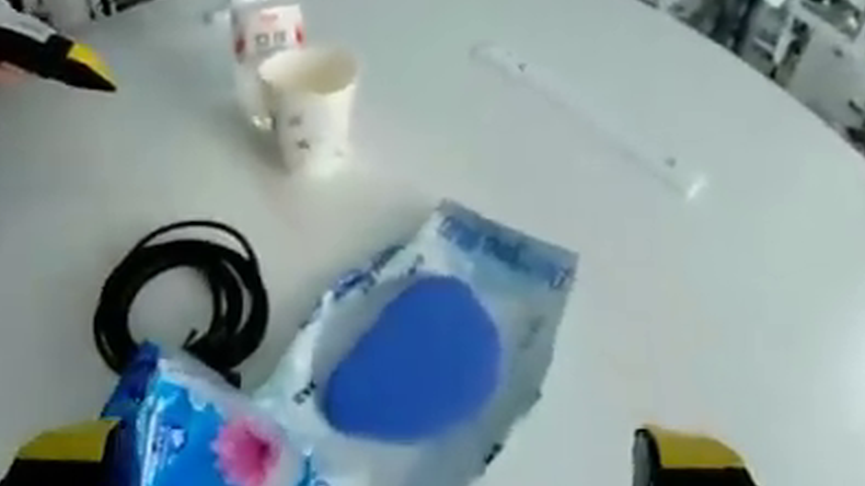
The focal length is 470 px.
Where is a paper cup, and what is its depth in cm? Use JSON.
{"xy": [314, 99], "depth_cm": 28.9}
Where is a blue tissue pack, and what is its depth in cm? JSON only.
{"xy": [217, 476], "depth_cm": 17.0}
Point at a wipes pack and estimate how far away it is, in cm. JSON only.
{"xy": [412, 371], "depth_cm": 23.9}
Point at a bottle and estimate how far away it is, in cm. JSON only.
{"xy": [266, 12], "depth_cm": 31.0}
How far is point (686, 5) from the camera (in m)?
2.01
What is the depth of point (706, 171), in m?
0.40
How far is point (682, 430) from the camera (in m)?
0.22
